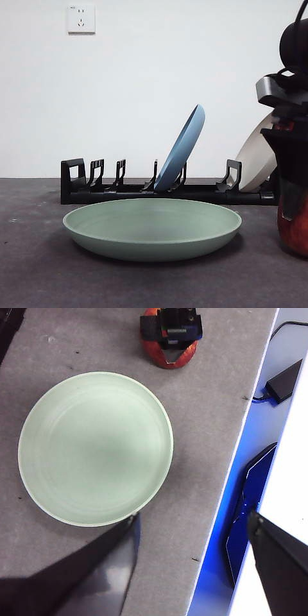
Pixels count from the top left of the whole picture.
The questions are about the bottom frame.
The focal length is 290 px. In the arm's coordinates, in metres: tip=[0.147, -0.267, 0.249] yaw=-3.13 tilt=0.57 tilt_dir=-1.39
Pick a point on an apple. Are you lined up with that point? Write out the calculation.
Apple: at (186, 355)
Spot straight below the gripper: (216, 521)
Error right in the picture ~ -0.031 m
Error up in the picture ~ 0.205 m
Picture right, in the arm's axes = (cos(yaw), sin(yaw)) = (cos(-3.13), sin(-3.13)) = (-1.000, -0.012)
Picture up, in the arm's axes = (-sin(yaw), cos(yaw)) = (0.012, -1.000)
Move = error right * picture right + error up * picture up = -0.031 * (-1.000, -0.012) + 0.205 * (0.012, -1.000) = (0.033, -0.205) m
Goal = tip + move = (0.147, -0.267) + (0.033, -0.205) = (0.180, -0.472) m
Distance to move = sqrt(0.033**2 + (-0.205)**2) = 0.208 m
Lined up (within 0.02 m)? 0.208 >= 0.02, so no
